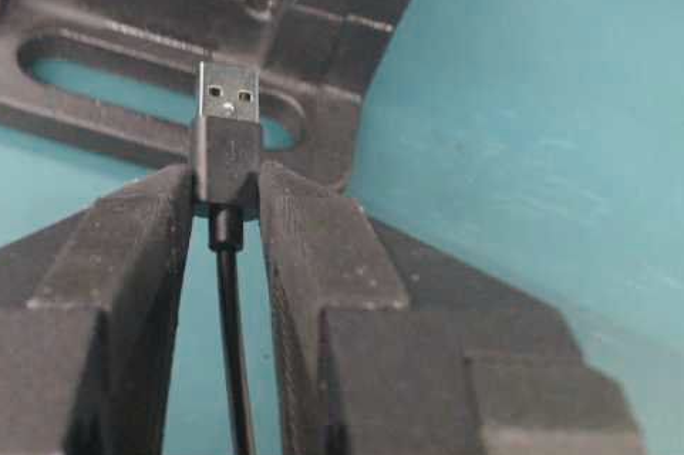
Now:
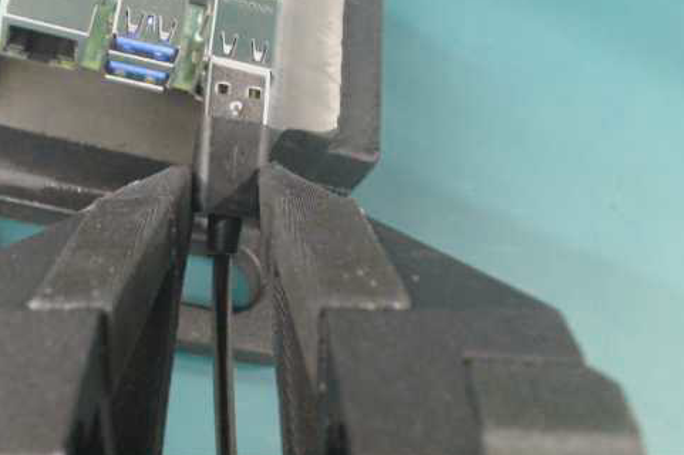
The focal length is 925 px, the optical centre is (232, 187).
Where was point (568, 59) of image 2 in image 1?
out of view
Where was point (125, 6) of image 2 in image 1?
out of view
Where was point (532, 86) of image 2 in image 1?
[604, 7]
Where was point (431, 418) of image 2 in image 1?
on the gripper
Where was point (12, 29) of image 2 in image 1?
out of view
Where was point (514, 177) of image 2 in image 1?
[580, 80]
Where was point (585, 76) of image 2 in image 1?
[661, 4]
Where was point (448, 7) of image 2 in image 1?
out of view
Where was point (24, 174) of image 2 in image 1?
[86, 12]
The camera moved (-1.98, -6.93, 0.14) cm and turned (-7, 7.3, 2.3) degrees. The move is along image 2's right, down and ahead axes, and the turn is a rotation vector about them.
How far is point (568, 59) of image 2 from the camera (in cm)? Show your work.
Same point in image 1: out of view, so can't triangulate
Depth by eye ≈ 32.8 cm
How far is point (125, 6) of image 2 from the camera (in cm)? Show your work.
Same point in image 1: out of view, so can't triangulate
Depth by eye ≈ 17.7 cm
